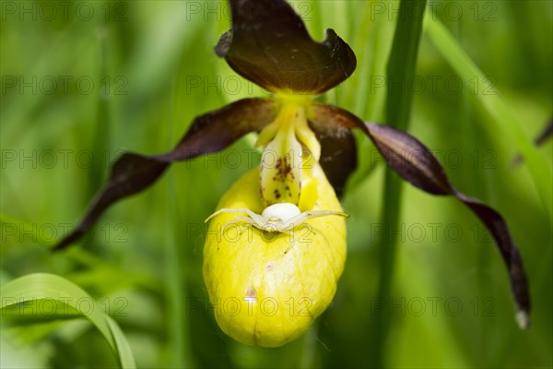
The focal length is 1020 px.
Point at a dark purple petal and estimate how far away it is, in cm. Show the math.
Location: (435, 184)
Edges: (313, 103), (529, 297)
Span in pixels = √((529 − 313)² + (297 − 103)²) = 290 px
True span ≈ 5.3 cm
Distance from the camera = focal length × true span / span in pixels = 1020 × 5.3 / 290 = 18.6 cm
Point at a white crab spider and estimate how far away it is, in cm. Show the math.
Location: (276, 217)
Edges: (205, 220), (347, 215)
Span in pixels = √((347 − 205)² + (220 − 215)²) = 142 px
True span ≈ 2.4 cm
Distance from the camera = focal length × true span / span in pixels = 1020 × 2.4 / 142 = 17.2 cm
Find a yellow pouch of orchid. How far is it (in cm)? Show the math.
Location: (274, 265)
Edges: (239, 340), (318, 165)
Span in pixels = √((318 − 239)² + (340 − 165)²) = 192 px
True span ≈ 3.1 cm
Distance from the camera = focal length × true span / span in pixels = 1020 × 3.1 / 192 = 16.5 cm
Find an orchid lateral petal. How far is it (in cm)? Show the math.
Location: (186, 148)
Edges: (53, 248), (267, 99)
Span in pixels = √((267 − 53)² + (248 − 99)²) = 261 px
True span ≈ 5.0 cm
Distance from the camera = focal length × true span / span in pixels = 1020 × 5.0 / 261 = 19.5 cm
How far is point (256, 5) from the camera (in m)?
0.16
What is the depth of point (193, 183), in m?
0.23
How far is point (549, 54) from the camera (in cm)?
25.7
